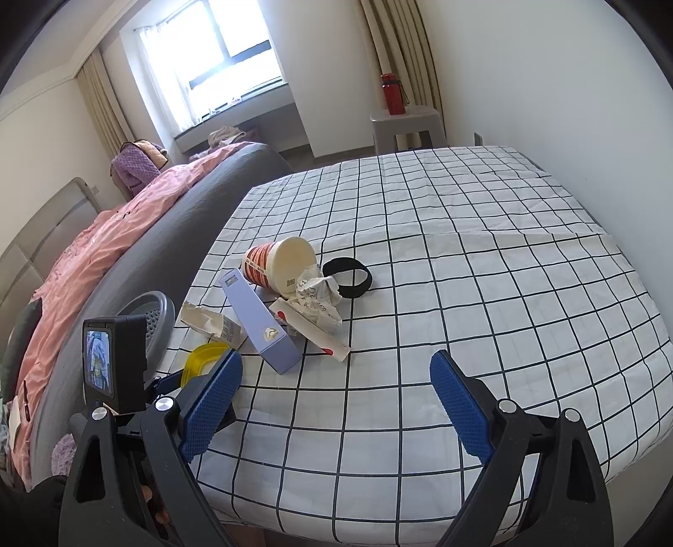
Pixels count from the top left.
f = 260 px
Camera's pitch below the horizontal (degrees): 41
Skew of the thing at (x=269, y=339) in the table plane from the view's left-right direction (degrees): 52
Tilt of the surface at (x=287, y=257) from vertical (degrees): 16
